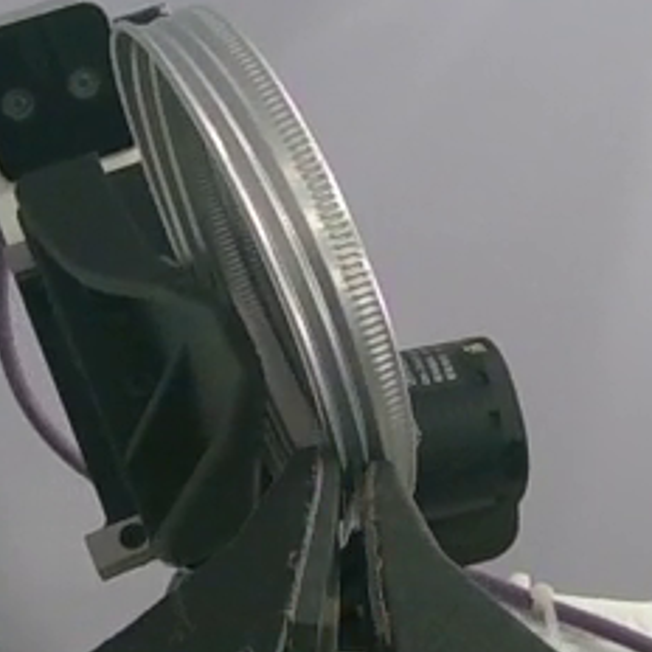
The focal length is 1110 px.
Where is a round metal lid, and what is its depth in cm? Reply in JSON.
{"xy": [245, 192], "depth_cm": 13.6}
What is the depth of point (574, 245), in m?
0.791
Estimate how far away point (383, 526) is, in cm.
11.4
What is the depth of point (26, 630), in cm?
78.1
